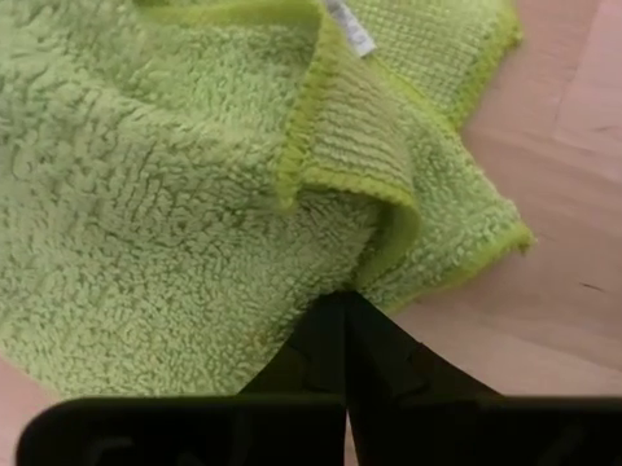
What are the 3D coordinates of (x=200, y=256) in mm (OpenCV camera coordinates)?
(-27, 6, 104)

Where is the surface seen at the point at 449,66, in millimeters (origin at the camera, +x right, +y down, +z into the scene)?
(31, -37, 95)

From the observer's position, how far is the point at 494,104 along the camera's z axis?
0.099 m

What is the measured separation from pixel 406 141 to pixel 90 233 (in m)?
0.079

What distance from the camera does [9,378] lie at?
0.142m

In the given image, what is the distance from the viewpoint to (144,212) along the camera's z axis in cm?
10.0

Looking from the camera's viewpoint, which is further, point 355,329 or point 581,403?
point 355,329

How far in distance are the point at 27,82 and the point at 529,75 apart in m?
0.113

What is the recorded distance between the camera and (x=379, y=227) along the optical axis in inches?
3.87

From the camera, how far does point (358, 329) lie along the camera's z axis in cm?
8.3

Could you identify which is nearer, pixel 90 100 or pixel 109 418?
pixel 109 418

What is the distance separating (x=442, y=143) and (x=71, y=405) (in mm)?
85

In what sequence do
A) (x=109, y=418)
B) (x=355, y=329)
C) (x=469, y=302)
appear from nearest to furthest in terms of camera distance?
(x=109, y=418) < (x=355, y=329) < (x=469, y=302)

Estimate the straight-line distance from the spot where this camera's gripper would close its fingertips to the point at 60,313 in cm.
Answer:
7.7

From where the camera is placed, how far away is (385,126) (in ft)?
0.306

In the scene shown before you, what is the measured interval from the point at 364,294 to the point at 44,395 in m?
0.116

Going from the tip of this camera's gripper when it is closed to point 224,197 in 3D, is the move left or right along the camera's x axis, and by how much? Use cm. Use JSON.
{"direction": "left", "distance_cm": 2.9}

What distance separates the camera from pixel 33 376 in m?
0.120

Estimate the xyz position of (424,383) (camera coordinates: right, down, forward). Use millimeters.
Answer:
(17, 22, 62)

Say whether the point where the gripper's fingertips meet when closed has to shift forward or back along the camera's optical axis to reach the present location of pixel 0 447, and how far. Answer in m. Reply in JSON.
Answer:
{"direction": "forward", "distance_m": 0.038}

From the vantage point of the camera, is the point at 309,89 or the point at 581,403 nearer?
the point at 581,403

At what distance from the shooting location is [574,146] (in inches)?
3.81

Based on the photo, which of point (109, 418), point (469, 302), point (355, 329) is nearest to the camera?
point (109, 418)

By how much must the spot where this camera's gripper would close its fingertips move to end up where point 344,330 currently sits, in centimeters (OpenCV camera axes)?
(-0.3, 0.0, -2.5)

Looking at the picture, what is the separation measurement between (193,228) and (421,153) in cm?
5.6

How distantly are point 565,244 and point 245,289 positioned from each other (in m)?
0.077

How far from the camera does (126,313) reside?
11.0 cm
